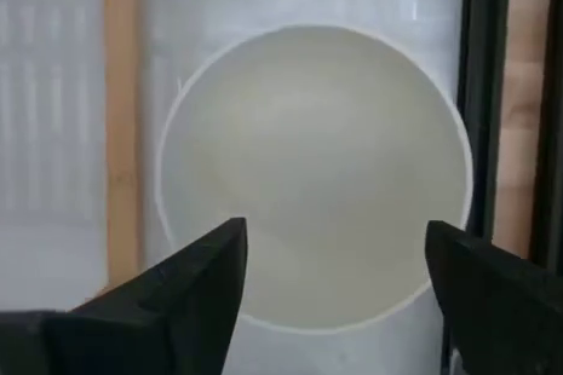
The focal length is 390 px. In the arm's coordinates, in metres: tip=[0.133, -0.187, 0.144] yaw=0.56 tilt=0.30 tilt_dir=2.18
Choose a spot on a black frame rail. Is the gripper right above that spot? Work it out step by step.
Black frame rail: pixel (559, 167)
Going straight down, the gripper lands at: (321, 181)
Gap right in the picture ≈ 0.147 m
Gap up in the picture ≈ 0.012 m
Picture right, in the arm's axes = (cos(yaw), sin(yaw)) = (cos(0.56), sin(0.56)) = (0.847, 0.531)
Picture up, in the arm's axes = (-sin(yaw), cos(yaw)) = (-0.531, 0.847)
Move = gap right × picture right + gap up × picture up = 0.147 × (0.847, 0.531) + 0.012 × (-0.531, 0.847) = (0.118, 0.088) m
Target = tip + move = (0.133, -0.187) + (0.118, 0.088) = (0.251, -0.099) m
Length of the move = √(0.118² + 0.088²) = 0.147 m
Lined up (within 0.02 m)? 0.147 ≥ 0.02, so no
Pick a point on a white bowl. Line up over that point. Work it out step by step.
White bowl: pixel (315, 146)
Going straight down, the gripper lands at: (321, 181)
Gap right in the picture ≈ -0.005 m
Gap up in the picture ≈ 0.024 m
Picture right, in the arm's axes = (cos(yaw), sin(yaw)) = (cos(0.56), sin(0.56)) = (0.847, 0.531)
Picture up, in the arm's axes = (-sin(yaw), cos(yaw)) = (-0.531, 0.847)
Move = gap right × picture right + gap up × picture up = -0.005 × (0.847, 0.531) + 0.024 × (-0.531, 0.847) = (-0.017, 0.018) m
Target = tip + move = (0.133, -0.187) + (-0.017, 0.018) = (0.116, -0.169) m
Length of the move = √((-0.017)² + 0.018²) = 0.025 m
Lined up to begin with (within 0.02 m)? 0.025 ≥ 0.02, so no
